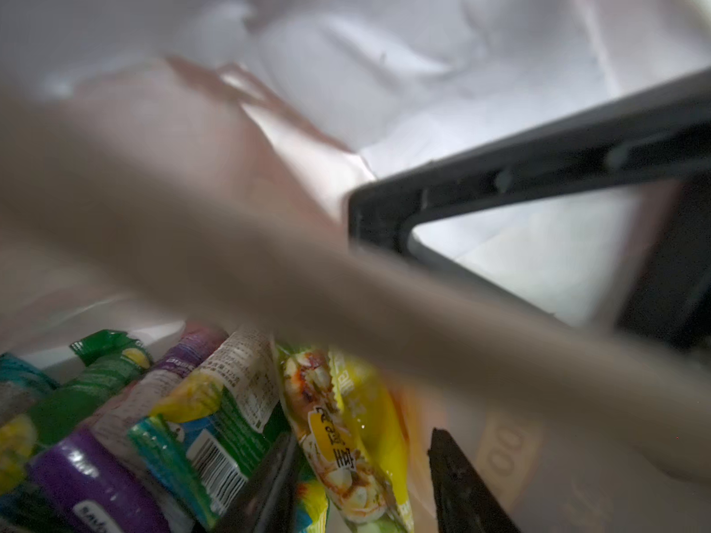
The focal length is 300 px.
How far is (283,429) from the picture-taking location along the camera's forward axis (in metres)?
0.156

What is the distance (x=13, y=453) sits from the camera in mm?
110

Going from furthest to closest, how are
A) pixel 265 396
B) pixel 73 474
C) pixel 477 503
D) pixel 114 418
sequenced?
pixel 265 396 → pixel 114 418 → pixel 73 474 → pixel 477 503

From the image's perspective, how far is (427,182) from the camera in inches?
2.57

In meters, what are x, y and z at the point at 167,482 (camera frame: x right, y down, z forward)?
(-0.068, 0.073, 0.108)

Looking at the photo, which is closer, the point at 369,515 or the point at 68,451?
the point at 68,451

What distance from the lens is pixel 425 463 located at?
13.8 cm

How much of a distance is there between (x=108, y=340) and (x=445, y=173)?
21.8 centimetres

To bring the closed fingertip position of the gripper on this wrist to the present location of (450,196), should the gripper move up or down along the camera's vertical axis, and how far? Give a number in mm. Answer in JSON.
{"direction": "up", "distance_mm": 69}

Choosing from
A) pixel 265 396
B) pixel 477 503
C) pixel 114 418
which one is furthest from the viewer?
pixel 265 396

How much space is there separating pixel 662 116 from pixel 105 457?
166 mm

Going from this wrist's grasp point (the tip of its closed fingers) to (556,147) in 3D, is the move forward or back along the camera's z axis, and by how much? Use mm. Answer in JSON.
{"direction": "back", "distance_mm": 39}

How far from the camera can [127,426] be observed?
115mm

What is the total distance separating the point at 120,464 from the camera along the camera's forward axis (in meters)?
0.104

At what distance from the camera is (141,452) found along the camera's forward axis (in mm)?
107

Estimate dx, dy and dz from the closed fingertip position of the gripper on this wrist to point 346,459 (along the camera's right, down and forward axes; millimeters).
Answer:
(-6, 23, 35)

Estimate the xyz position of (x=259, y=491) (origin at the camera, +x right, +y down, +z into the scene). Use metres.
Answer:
(-0.022, 0.049, 0.068)

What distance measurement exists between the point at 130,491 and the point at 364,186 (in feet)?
0.404

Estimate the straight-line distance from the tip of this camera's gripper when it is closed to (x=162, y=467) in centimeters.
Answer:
7.5

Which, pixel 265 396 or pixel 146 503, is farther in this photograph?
pixel 265 396

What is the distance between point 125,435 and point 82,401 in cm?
4.7

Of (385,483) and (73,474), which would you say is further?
(385,483)

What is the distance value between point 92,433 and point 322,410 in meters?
0.082

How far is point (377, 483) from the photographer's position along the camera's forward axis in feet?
0.406

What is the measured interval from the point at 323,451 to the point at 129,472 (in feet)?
0.229

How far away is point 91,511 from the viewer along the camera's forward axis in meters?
0.096

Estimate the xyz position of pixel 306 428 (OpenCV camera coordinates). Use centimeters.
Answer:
(-2.1, 6.6, 12.9)
